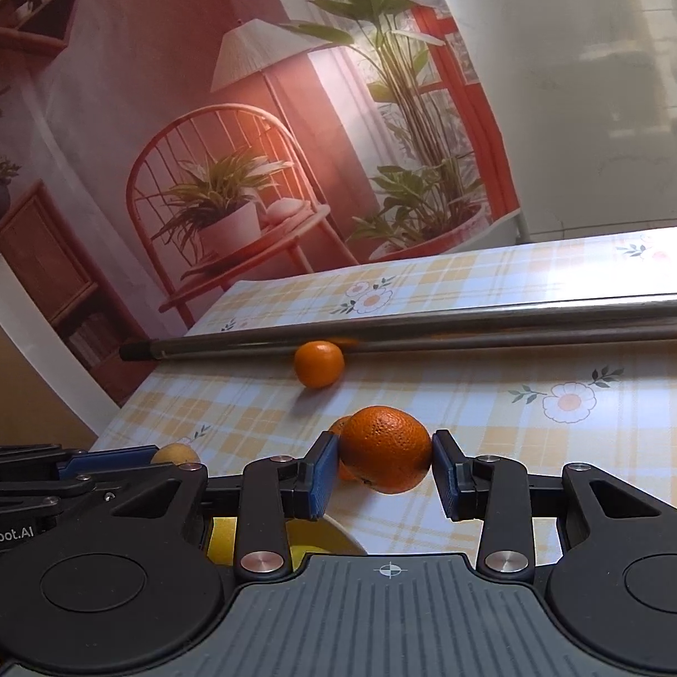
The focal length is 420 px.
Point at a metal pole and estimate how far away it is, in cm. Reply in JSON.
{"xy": [403, 326], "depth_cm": 29.6}
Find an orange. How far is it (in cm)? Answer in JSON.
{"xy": [384, 444], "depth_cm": 13.6}
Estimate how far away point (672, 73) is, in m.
0.768
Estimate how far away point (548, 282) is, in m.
0.309
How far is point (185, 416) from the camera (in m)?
0.373
